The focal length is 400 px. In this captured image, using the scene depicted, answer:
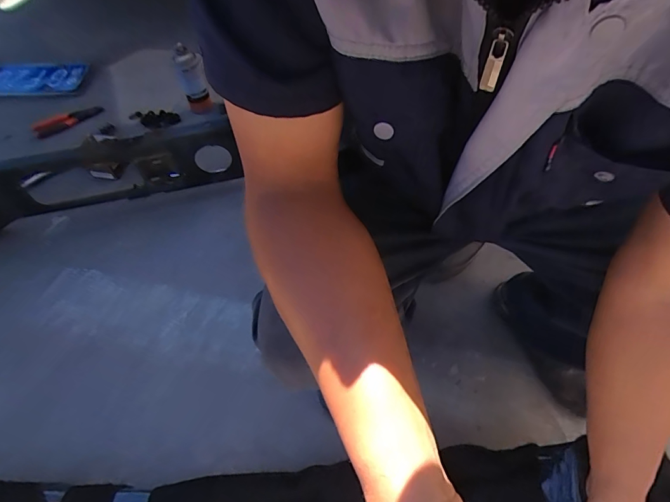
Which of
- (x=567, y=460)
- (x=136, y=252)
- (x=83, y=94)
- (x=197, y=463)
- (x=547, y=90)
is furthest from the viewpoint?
(x=83, y=94)

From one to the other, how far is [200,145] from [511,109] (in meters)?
0.751

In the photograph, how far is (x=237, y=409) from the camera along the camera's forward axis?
703 mm

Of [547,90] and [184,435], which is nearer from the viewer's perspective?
[547,90]

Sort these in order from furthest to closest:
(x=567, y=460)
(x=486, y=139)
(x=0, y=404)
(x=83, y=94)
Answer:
(x=83, y=94) > (x=0, y=404) > (x=567, y=460) > (x=486, y=139)

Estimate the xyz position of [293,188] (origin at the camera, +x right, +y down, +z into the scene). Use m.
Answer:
(-0.029, -0.043, 0.274)

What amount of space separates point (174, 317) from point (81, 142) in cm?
55.8

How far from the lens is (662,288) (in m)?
0.316

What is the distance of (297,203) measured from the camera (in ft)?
0.900

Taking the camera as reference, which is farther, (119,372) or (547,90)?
(119,372)

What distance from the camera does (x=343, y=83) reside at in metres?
0.248

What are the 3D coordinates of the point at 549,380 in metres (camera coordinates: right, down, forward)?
(0.374, 0.227, 0.692)

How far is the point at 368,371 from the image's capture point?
0.771 ft

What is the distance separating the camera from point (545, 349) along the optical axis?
70.5 centimetres

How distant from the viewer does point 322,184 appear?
11.37 inches

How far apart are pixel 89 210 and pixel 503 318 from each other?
0.961 meters

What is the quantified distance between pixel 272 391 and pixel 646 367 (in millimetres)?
558

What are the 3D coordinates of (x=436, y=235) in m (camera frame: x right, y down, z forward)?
(0.104, -0.016, 0.403)

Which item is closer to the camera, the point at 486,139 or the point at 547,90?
the point at 547,90

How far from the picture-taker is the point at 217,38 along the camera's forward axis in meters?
0.246

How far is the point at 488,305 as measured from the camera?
30.55 inches

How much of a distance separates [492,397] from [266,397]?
0.398m

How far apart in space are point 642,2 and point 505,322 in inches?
25.28
